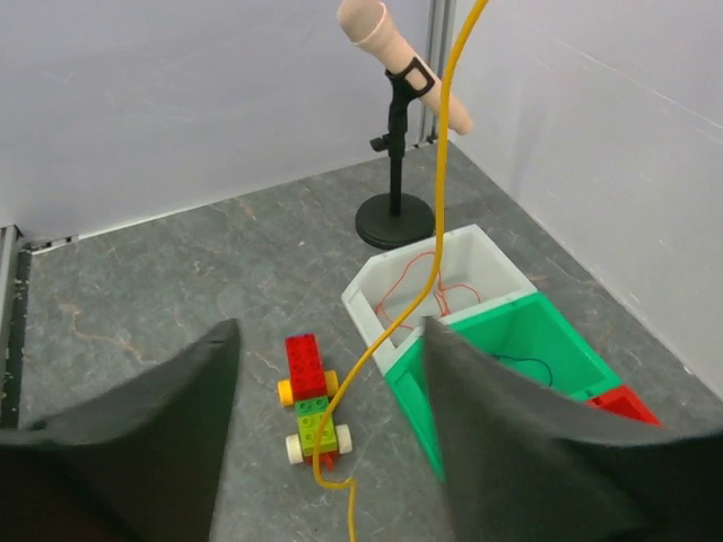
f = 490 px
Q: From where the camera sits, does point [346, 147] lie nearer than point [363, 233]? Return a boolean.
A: False
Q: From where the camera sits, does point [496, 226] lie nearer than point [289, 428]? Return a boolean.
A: False
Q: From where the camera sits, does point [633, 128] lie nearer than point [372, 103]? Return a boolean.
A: True
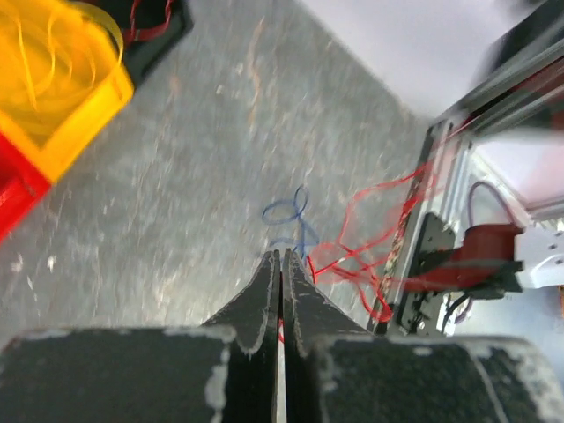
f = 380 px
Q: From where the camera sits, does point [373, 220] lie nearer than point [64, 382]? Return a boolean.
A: False
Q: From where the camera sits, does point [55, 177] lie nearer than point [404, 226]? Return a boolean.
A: True
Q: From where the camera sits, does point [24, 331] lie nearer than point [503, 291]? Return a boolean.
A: True
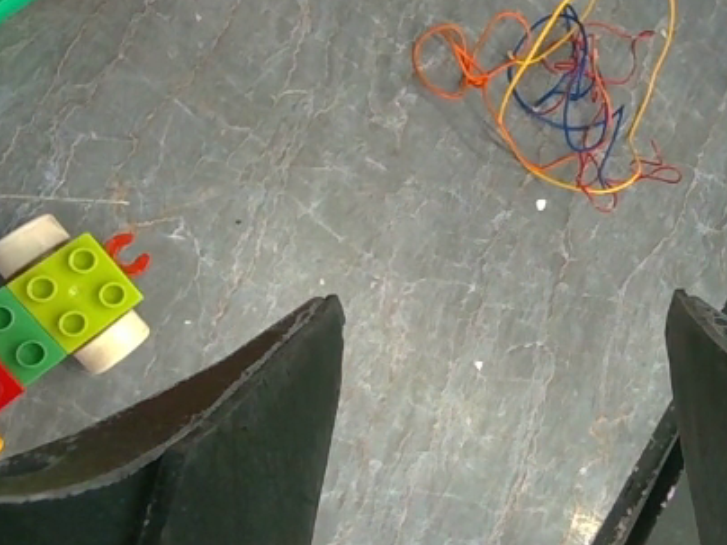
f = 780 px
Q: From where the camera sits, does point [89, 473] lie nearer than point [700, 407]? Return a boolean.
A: True
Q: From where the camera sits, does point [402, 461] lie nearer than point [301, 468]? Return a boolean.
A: False
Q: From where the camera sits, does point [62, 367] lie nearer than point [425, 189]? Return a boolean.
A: True
